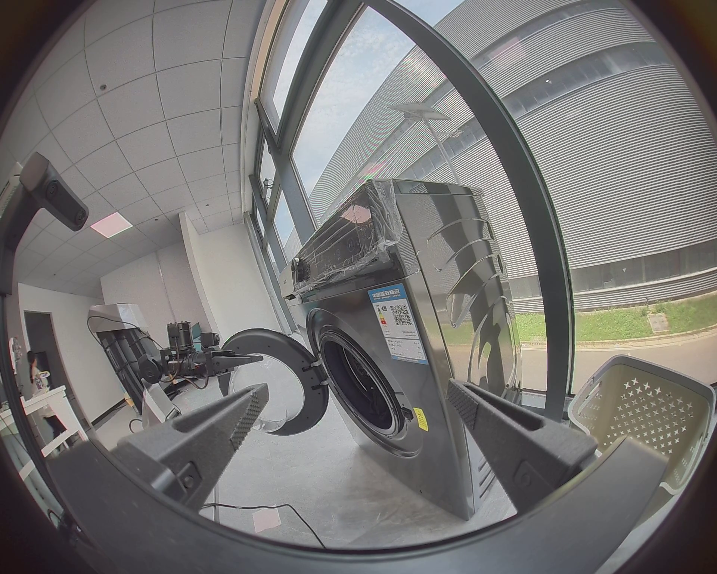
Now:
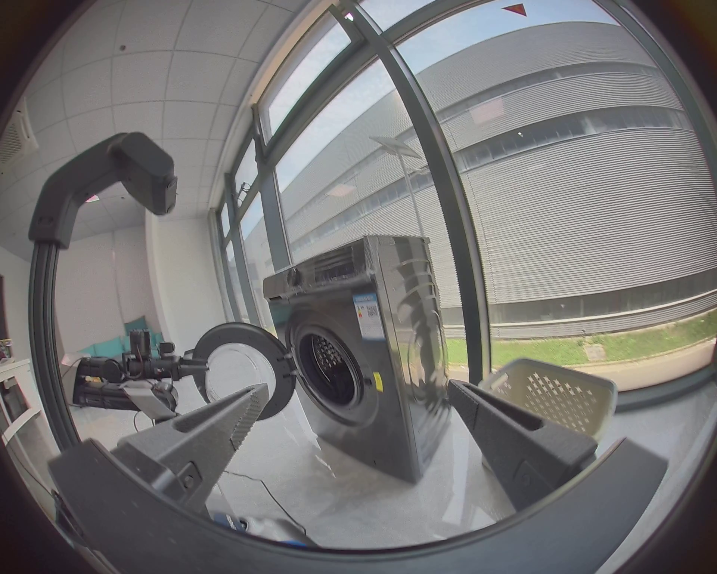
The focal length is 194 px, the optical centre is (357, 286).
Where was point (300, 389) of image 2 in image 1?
[336, 402]
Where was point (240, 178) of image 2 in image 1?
[263, 175]
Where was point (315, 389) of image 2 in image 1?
[349, 402]
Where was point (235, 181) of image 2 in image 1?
[260, 180]
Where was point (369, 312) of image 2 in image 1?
[396, 316]
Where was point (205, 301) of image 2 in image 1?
[254, 301]
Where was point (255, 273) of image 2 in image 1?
hidden
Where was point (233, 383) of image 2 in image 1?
hidden
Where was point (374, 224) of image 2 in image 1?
hidden
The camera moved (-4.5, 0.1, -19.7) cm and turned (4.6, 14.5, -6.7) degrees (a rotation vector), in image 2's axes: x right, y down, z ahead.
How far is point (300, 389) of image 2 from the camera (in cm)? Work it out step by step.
In image 1: (336, 402)
Lens distortion: too large to triangulate
Depth by eye ≈ 79.9 cm
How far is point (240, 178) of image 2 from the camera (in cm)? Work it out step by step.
In image 1: (263, 175)
Lens distortion: too large to triangulate
Depth by eye ≈ 242.0 cm
